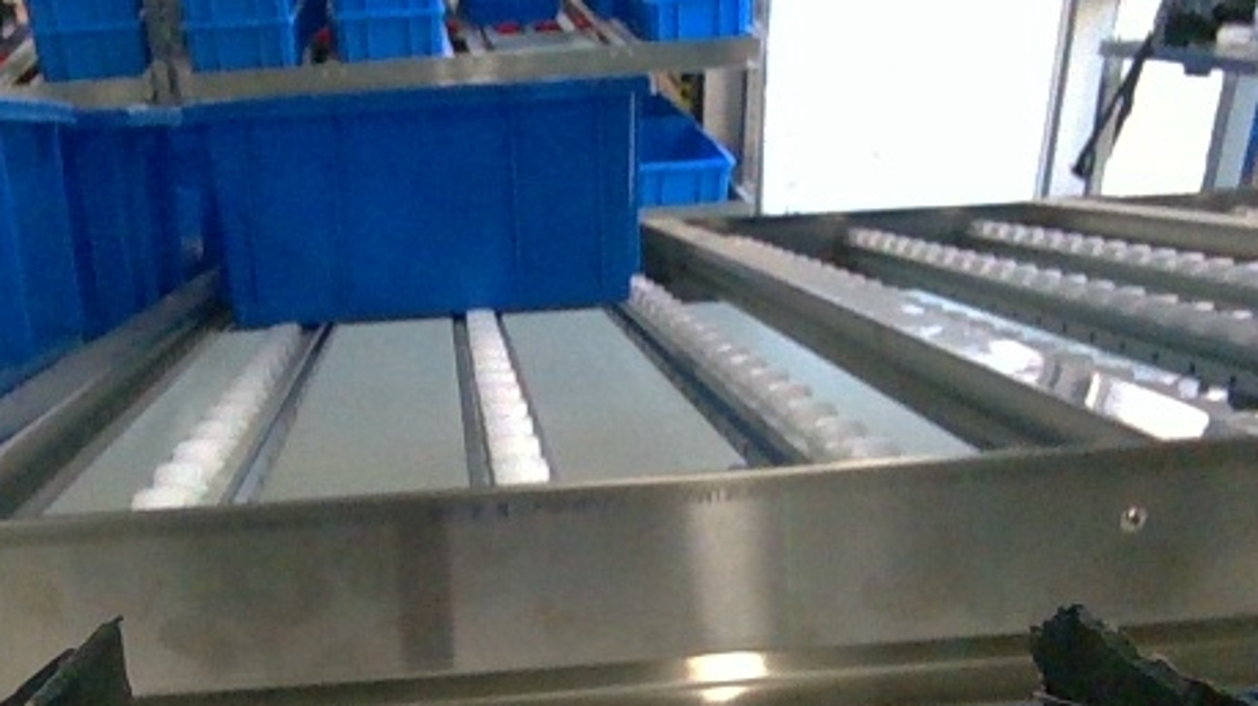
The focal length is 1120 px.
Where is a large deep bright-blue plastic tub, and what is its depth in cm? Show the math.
Position in the image: (482, 196)
Opposite edges: (221, 214), (629, 190)
Size in pixels = √((629 - 221)² + (214 - 190)²) = 409 px
Actual size ≈ 30.8 cm
Distance from the camera = focal length · actual size / size in pixels = 1120 · 30.8 / 409 = 84.3 cm
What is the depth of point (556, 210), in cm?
84.5
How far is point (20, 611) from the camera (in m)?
0.366
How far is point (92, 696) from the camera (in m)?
0.092
